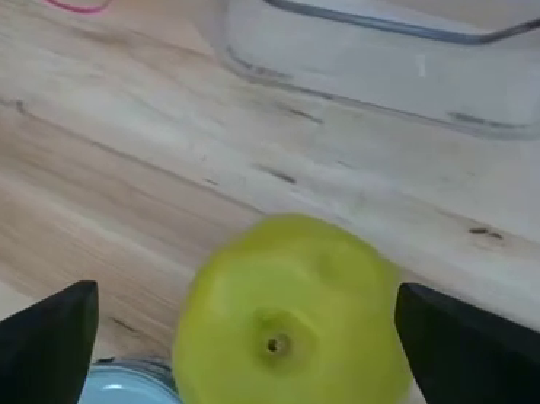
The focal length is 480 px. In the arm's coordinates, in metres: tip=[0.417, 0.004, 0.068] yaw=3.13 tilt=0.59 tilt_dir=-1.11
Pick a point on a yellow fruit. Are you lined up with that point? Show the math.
Yellow fruit: pixel (293, 375)
Going straight down, the gripper lands at: (261, 300)
Gap right in the picture ≈ 0.008 m
Gap up in the picture ≈ -0.019 m
Picture right, in the arm's axes = (cos(yaw), sin(yaw)) = (cos(3.13), sin(3.13)) = (-1.000, 0.012)
Picture up, in the arm's axes = (-sin(yaw), cos(yaw)) = (-0.012, -1.000)
Move = gap right × picture right + gap up × picture up = 0.008 × (-1.000, 0.012) + (-0.019) × (-0.012, -1.000) = (-0.008, 0.019) m
New position = tip + move = (0.417, 0.004) + (-0.008, 0.019) = (0.409, 0.023) m
Distance to move = √((-0.008)² + 0.019²) = 0.021 m
Lined up (within 0.02 m)? 0.021 ≥ 0.02, so no
